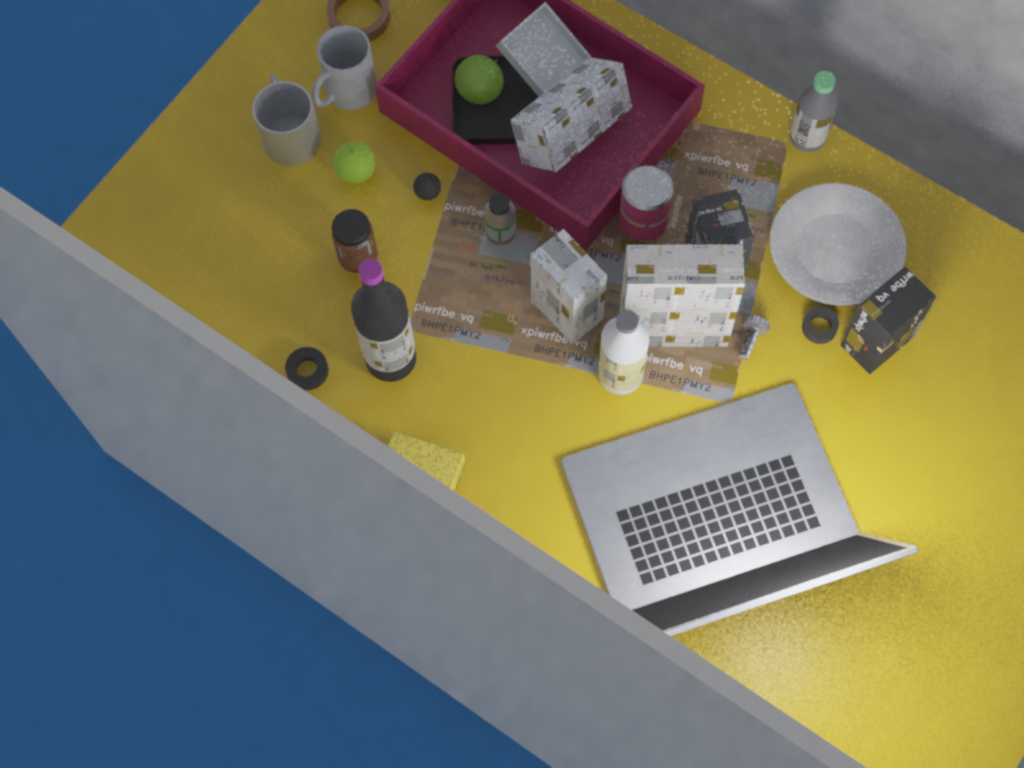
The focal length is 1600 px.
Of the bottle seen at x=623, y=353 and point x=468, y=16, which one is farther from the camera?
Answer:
point x=468, y=16
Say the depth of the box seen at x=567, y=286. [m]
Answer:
2.20 meters
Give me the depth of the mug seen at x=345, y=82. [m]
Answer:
2.42 meters
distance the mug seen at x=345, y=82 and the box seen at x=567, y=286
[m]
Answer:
0.51 meters
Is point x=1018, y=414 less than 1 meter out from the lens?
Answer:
no
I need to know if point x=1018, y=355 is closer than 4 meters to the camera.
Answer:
yes
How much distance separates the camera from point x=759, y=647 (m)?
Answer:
2.18 meters
